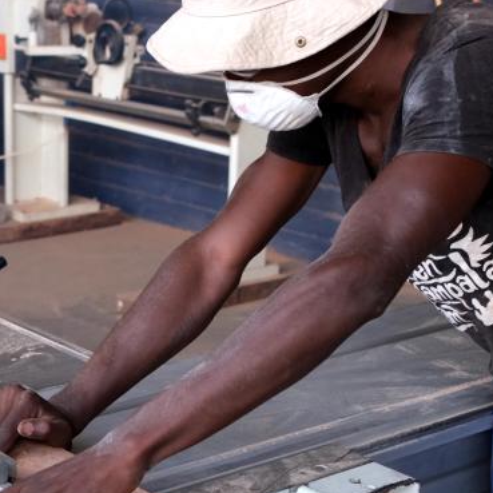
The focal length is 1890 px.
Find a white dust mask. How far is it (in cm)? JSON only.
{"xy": [289, 102], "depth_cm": 232.3}
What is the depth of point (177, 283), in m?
2.631
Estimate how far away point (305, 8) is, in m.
2.235
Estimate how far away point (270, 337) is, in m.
2.137
